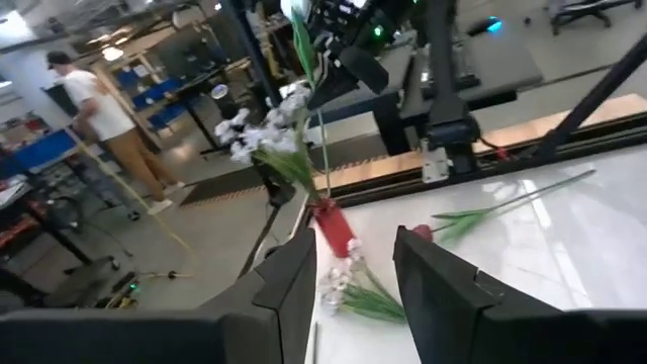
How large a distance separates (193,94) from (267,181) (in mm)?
1964

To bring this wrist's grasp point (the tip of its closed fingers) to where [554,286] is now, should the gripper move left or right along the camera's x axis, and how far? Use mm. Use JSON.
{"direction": "right", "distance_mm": 291}

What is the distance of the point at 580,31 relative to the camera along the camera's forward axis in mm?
2899

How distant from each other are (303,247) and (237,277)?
221.8 cm

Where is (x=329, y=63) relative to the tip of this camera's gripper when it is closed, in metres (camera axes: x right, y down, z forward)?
(-0.007, -0.181, 0.324)

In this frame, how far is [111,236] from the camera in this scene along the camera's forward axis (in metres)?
3.614

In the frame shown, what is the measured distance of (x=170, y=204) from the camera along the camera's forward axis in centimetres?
368.2

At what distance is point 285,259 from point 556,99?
2777 mm

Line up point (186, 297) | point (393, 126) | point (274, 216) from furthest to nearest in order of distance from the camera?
point (274, 216)
point (186, 297)
point (393, 126)

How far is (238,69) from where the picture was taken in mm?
4556

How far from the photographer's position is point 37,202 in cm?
264.1

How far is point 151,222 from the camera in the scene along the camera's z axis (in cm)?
347.3

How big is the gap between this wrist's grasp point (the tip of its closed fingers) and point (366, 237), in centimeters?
56.0

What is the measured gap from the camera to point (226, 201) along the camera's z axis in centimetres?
312.6

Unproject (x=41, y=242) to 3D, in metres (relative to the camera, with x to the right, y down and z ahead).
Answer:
(-3.700, 0.742, 4.210)

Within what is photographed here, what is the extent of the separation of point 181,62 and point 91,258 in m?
2.272

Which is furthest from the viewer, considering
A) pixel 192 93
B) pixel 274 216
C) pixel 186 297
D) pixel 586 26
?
pixel 192 93

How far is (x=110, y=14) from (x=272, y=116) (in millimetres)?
5956

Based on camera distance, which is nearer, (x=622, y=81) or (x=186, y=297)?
(x=622, y=81)

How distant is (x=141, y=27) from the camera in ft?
16.385

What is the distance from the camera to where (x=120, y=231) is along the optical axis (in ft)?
11.884

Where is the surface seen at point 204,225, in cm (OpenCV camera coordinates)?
(-109.1, 36.6, 292.9)

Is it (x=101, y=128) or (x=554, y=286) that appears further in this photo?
(x=101, y=128)

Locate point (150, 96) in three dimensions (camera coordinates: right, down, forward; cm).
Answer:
(-273.0, -137.1, 503.3)

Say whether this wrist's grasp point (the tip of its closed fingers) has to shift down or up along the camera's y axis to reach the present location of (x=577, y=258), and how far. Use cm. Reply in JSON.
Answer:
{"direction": "down", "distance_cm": 8.2}

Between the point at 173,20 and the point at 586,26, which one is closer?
the point at 586,26

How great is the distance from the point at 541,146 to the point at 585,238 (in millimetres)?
202
